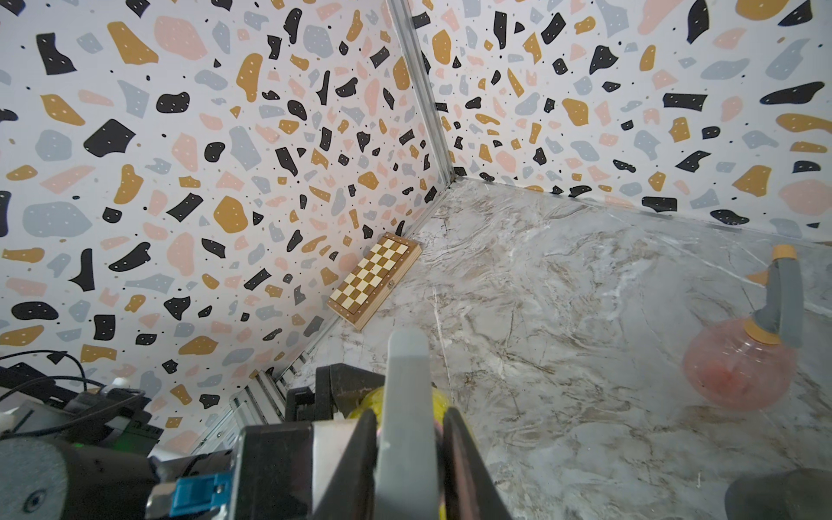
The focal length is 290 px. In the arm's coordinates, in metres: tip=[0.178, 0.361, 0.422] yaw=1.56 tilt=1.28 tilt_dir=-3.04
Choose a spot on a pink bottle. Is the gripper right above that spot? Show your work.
Pink bottle: pixel (741, 358)
Spot straight below the gripper: (412, 424)
Offset right in the picture ≈ 0.267 m
Offset up in the picture ≈ 0.127 m
Picture right, in the arm's axes = (cos(yaw), sin(yaw)) = (cos(1.56), sin(1.56)) = (0.011, 1.000)
Picture up, in the arm's axes = (-sin(yaw), cos(yaw)) = (-1.000, 0.011)
Move = offset right × picture right + offset up × picture up = 0.267 × (0.011, 1.000) + 0.127 × (-1.000, 0.011) = (-0.124, 0.268) m
Goal = tip + move = (0.178, 0.361) + (-0.124, 0.268) = (0.054, 0.629) m
Length of the move = √((-0.124)² + 0.268²) = 0.295 m
Lined up (within 0.02 m)? 0.295 ≥ 0.02, so no
